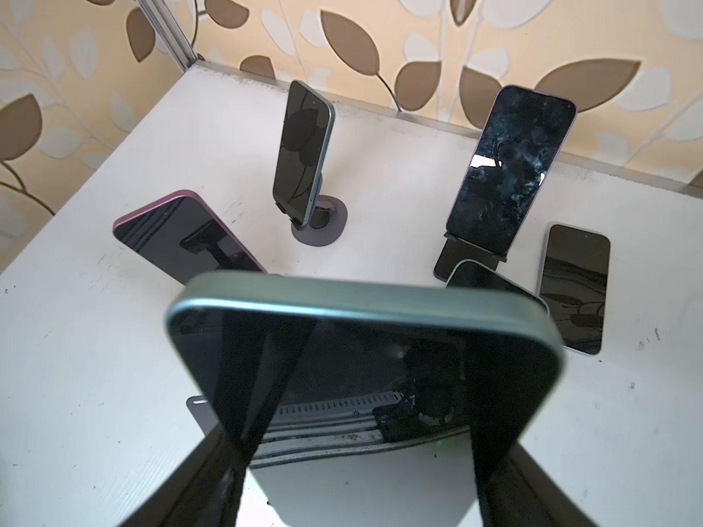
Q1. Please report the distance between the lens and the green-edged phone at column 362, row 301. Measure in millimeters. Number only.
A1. 47

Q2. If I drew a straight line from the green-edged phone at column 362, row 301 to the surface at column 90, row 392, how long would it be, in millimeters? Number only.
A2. 511

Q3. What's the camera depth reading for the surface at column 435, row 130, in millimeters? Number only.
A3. 479

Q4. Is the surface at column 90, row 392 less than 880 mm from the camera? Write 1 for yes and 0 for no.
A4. 1

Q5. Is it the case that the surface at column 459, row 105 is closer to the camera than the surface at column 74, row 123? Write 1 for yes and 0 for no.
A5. 1

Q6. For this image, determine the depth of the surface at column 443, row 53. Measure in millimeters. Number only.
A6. 416

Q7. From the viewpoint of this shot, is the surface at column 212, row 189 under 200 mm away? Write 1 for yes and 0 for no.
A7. 0

